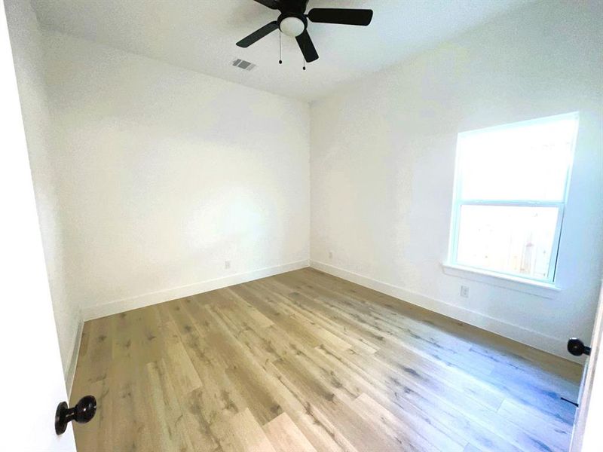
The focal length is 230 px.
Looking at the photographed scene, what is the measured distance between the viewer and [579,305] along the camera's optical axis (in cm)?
185

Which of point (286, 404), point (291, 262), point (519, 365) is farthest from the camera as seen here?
point (291, 262)

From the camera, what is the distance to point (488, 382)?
1710mm

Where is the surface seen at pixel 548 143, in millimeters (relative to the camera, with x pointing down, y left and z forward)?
(-706, -2113, 1996)

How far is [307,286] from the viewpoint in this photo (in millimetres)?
3494

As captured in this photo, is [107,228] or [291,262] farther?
[291,262]

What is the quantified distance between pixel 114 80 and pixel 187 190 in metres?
1.34

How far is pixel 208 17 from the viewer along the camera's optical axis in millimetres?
2076

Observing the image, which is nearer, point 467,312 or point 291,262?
point 467,312

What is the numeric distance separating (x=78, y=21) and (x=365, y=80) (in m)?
3.06

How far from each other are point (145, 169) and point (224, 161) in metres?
0.98

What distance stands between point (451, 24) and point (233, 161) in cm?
284

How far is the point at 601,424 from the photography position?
1.53 ft

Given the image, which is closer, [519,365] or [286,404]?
[286,404]

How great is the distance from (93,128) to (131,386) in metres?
2.50

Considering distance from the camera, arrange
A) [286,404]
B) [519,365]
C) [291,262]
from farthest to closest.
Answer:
[291,262] → [519,365] → [286,404]

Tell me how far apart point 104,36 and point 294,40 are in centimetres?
188

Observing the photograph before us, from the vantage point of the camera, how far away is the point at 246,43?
6.52 ft

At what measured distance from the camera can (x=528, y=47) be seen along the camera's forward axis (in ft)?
6.32

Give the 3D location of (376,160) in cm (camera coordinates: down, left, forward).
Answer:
(-89, -102, 317)

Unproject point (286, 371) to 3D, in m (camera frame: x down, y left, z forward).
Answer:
(1.13, 0.11, 1.82)

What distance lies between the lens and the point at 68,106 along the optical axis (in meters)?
2.32

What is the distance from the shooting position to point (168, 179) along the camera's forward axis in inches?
115
